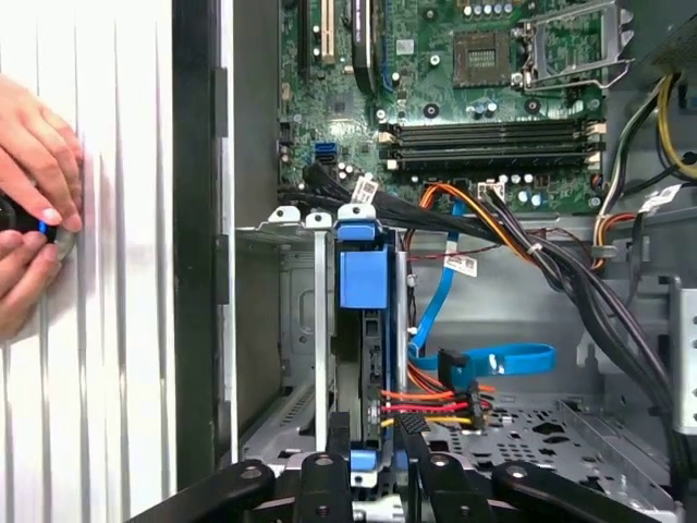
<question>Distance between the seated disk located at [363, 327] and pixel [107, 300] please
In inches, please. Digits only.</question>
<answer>12</answer>
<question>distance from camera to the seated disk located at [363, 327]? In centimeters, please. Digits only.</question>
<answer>20</answer>
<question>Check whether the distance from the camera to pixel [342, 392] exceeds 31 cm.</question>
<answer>no</answer>
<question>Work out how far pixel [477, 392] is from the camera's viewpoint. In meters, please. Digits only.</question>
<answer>0.20</answer>
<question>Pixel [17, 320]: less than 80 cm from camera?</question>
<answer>yes</answer>
